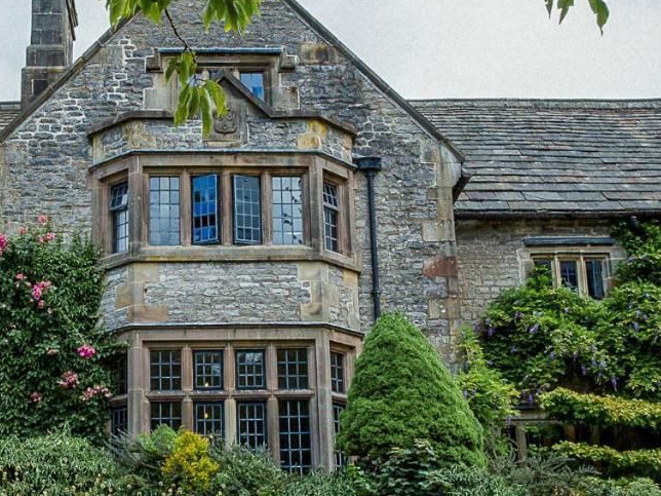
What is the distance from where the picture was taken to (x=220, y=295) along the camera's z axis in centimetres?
1505

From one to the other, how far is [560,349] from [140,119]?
7.10m

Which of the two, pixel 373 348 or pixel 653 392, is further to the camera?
pixel 653 392

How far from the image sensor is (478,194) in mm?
18642

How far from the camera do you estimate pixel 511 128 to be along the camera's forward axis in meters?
21.5

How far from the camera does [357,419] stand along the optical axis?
12.5m

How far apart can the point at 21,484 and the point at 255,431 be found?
3.70 meters

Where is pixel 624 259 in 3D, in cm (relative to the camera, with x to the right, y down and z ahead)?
(475, 19, 1855)

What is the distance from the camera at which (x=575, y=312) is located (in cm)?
1760

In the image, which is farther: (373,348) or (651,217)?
(651,217)

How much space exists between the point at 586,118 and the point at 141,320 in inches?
442

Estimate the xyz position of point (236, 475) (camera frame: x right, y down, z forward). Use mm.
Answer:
(-1067, 2596, 12571)

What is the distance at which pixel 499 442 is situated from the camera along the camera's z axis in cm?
1497

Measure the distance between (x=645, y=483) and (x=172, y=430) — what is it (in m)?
5.63

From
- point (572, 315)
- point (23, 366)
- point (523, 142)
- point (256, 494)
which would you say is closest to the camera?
point (256, 494)

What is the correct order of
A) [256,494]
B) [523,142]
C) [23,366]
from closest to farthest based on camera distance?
[256,494] < [23,366] < [523,142]

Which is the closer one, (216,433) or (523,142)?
(216,433)

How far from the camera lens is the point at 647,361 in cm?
1734

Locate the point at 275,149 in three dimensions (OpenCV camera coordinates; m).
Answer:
(-0.78, -1.39, 15.85)

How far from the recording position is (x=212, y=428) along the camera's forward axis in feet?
48.1

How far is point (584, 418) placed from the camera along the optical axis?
16604mm

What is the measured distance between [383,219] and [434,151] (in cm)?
137

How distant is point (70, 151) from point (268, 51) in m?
3.36
